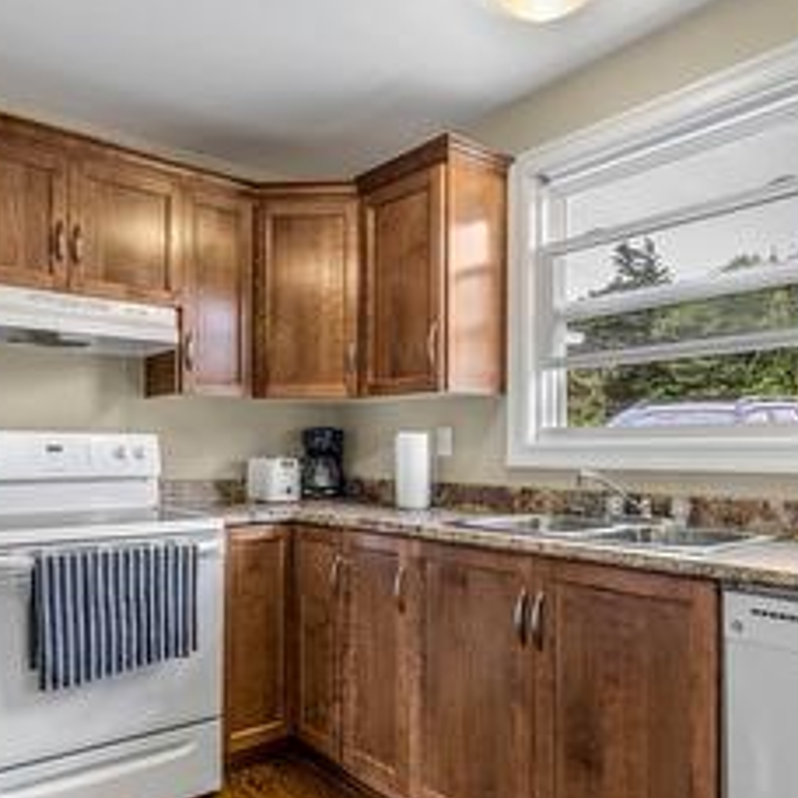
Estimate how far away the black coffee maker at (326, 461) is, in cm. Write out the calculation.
Edges: (322, 425), (324, 497)
Physical span: about 33.6 cm
Apparent span = sqrt((324 - 322)^2 + (497 - 425)^2) = 72 px
Focal length: about 790 px
Distance = focal length * physical span / apparent span = 790 * 33.6 / 72 = 368.7 cm
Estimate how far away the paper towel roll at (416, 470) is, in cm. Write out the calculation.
Edges: (413, 430), (413, 511)
Physical span: about 31.8 cm
Apparent span = 511 - 430 = 81 px
Distance = focal length * physical span / apparent span = 790 * 31.8 / 81 = 310.1 cm
